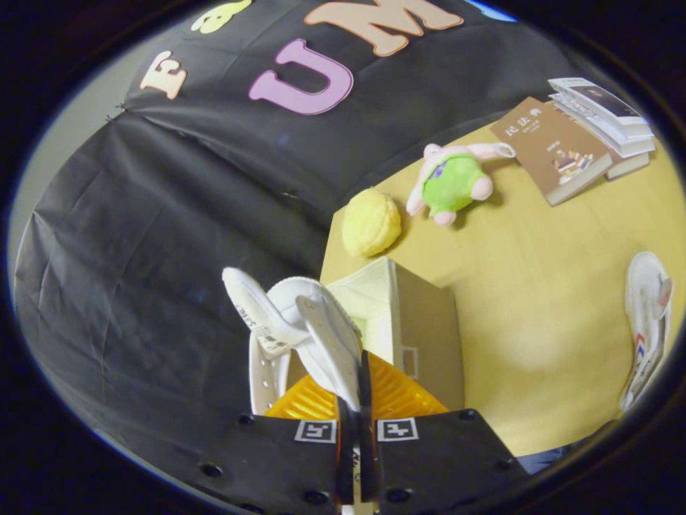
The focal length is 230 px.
What distance is pixel (505, 265) from the camera at, in cm? Just the number. 30.7
If you stretched a string from pixel (509, 144) straight to pixel (487, 141), how long would it be, in cm? Just the number. 12.8
Out of pixel (412, 237) and pixel (428, 347), which one is the farther away? pixel (412, 237)
Can you tell how far pixel (487, 141) is from the camera, in cm? Just the number. 44.1
Pixel (505, 265) to pixel (428, 347), how far, in cm? Just the number. 20.6
Pixel (337, 250) is how far from the camera, in cm? Just the number. 73.3
For pixel (509, 144) and pixel (487, 166), which is farther from the camera? pixel (487, 166)
